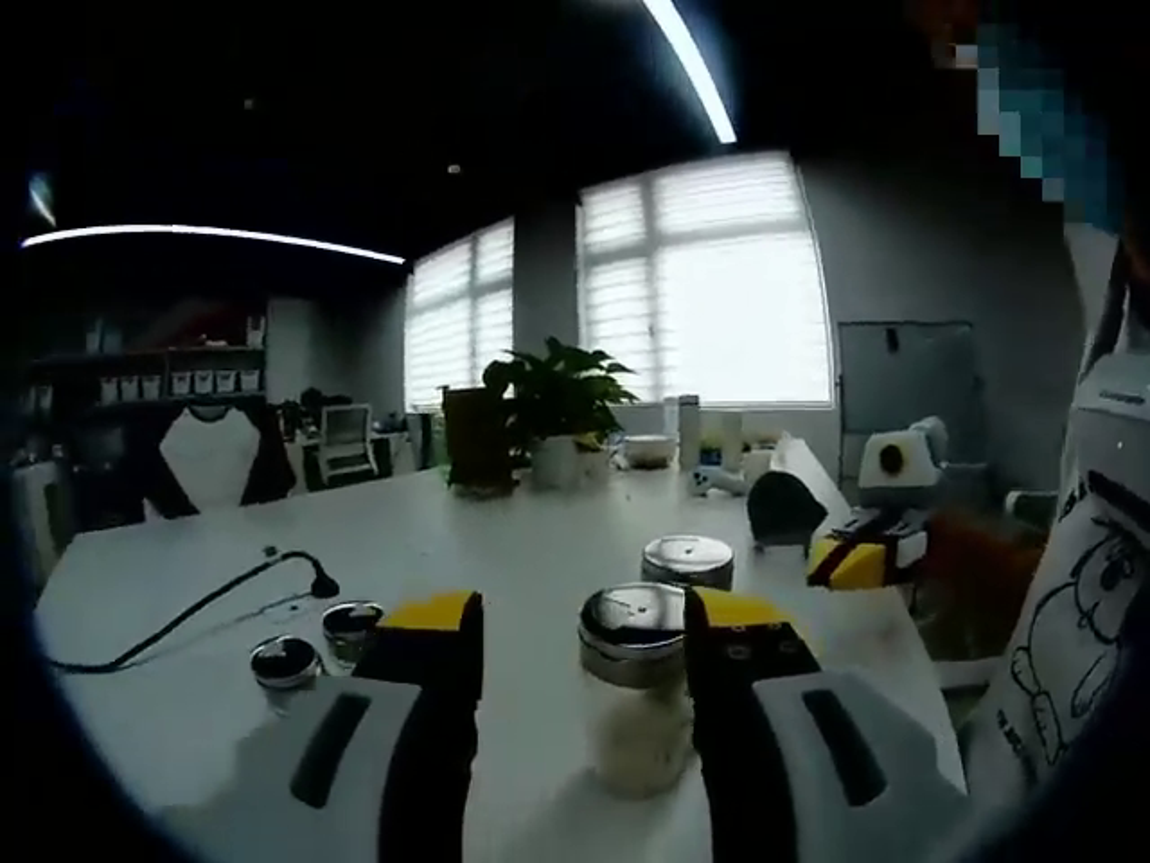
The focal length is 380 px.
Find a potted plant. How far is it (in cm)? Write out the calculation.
Pixel: (565, 391)
Edges: (509, 432), (621, 386)
Apparent size = √((621 − 509)² + (432 − 386)²) = 121 px
Actual size ≈ 29.9 cm
Distance from the camera = focal length × actual size / apparent size = 380 × 29.9 / 121 = 93.9 cm
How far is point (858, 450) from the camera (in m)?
1.70
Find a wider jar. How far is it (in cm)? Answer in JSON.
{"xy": [633, 657], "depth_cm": 12.2}
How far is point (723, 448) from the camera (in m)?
1.10
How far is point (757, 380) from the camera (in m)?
2.20
